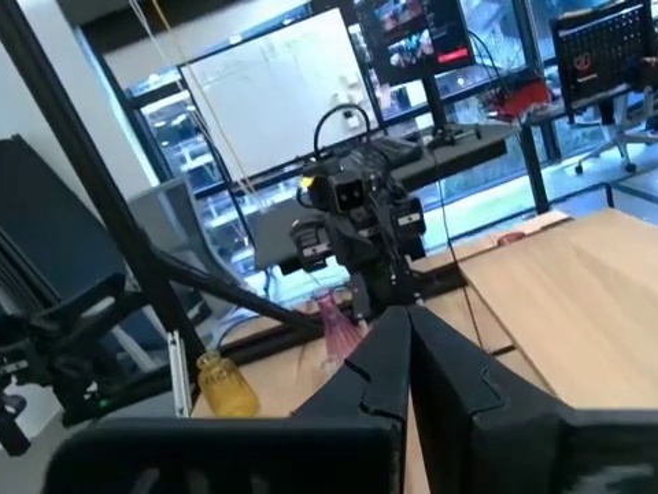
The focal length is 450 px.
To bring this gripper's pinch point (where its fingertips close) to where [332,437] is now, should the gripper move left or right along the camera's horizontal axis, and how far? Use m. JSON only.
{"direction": "left", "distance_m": 0.020}

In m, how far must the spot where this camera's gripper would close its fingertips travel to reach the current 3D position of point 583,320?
0.309

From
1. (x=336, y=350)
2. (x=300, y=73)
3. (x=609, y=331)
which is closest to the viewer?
(x=609, y=331)

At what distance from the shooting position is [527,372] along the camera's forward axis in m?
0.523

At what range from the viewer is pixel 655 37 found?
6.518 feet

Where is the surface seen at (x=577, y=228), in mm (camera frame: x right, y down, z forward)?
(289, -22, 492)

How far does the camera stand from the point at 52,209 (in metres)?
3.314

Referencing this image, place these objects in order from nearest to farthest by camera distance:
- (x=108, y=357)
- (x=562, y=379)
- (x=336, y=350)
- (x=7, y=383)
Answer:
(x=562, y=379) → (x=336, y=350) → (x=7, y=383) → (x=108, y=357)

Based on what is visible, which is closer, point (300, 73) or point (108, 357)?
point (108, 357)

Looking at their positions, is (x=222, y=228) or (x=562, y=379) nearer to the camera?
(x=562, y=379)

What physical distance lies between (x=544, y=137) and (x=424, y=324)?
166.05 inches

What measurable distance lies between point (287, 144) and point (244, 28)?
0.874 meters

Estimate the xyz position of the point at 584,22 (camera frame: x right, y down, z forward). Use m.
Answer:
(1.204, -1.057, 1.983)

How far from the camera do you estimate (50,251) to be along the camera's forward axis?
3077mm

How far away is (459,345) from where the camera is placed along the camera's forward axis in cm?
8.0

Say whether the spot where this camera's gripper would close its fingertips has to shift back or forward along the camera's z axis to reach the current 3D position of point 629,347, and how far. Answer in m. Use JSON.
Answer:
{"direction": "forward", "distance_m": 0.193}

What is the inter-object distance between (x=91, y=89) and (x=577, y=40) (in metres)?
3.214

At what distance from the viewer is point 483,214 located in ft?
10.318

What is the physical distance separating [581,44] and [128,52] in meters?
3.113

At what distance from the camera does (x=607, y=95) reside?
2.054 metres

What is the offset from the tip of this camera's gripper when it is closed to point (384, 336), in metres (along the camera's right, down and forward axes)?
(-0.009, -0.002, -0.022)

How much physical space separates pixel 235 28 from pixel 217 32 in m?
0.139

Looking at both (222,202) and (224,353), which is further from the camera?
(222,202)

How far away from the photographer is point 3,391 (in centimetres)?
70.9

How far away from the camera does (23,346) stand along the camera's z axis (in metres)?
0.717

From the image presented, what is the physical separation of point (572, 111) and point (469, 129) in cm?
119.6

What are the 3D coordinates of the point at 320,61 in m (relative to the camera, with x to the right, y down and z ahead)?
(-0.056, -1.335, 3.209)
